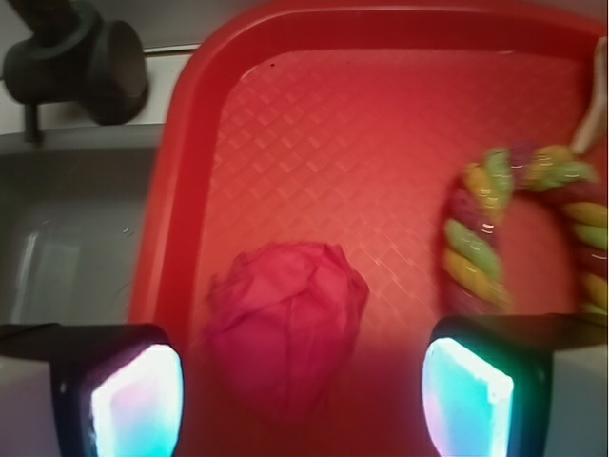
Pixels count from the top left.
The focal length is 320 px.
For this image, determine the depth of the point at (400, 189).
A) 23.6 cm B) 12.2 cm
B)
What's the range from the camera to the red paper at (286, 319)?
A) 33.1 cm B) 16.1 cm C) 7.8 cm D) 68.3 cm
C)
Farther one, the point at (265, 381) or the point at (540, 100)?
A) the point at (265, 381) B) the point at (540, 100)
B)
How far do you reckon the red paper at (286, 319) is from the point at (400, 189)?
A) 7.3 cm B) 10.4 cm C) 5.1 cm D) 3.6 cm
A)
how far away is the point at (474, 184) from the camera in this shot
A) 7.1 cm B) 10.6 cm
B)
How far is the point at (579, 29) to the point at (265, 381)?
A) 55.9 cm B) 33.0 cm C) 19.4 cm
C)
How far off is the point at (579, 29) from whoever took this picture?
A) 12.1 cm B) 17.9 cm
A)
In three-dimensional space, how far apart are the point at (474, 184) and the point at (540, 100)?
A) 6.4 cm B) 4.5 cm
A)
